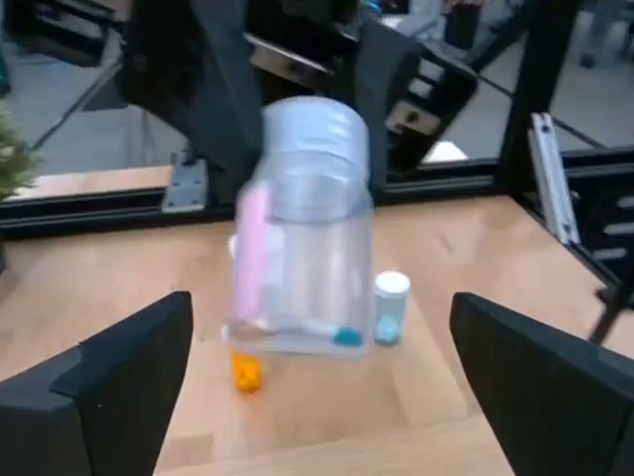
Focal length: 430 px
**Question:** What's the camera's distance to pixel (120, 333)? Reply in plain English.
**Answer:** 77 mm.

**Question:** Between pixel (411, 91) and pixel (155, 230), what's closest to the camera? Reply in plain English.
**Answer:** The closer one is pixel (411, 91).

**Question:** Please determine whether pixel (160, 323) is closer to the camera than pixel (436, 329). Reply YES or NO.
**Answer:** YES

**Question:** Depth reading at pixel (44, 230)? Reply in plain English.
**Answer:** About 498 mm.

